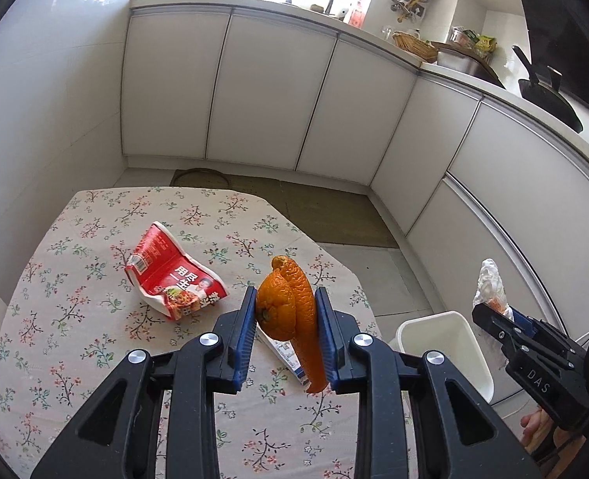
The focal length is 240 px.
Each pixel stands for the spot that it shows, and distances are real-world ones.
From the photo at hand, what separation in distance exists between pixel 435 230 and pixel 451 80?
0.588 metres

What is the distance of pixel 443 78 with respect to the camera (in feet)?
2.123

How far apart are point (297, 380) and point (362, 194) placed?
44.18 inches

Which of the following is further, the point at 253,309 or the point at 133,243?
the point at 133,243

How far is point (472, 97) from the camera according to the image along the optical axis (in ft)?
1.767

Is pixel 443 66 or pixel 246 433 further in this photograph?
pixel 443 66

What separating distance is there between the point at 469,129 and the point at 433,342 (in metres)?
0.669

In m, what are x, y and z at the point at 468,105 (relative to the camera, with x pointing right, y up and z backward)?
(0.602, 0.454, -0.565)

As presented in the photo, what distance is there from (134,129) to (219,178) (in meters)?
0.451

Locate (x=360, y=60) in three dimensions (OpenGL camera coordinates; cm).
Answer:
(26.7, 70.2, -73.0)

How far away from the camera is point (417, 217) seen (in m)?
0.848

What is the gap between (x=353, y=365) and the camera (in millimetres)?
68

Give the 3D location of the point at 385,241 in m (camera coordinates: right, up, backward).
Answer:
(0.401, -0.010, -1.003)

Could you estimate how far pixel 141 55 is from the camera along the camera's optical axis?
0.550m

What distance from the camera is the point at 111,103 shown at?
59.3 cm

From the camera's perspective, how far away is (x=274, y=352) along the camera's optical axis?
27.2 cm

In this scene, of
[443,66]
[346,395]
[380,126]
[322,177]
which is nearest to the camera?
[346,395]

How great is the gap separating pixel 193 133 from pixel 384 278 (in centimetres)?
93.4

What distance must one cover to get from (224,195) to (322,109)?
2.101 feet

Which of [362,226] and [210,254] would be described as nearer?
[210,254]

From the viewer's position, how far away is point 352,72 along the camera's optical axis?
767 millimetres

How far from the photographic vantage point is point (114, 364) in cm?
19.7

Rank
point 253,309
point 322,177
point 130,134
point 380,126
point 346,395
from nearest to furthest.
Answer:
point 253,309
point 346,395
point 130,134
point 380,126
point 322,177
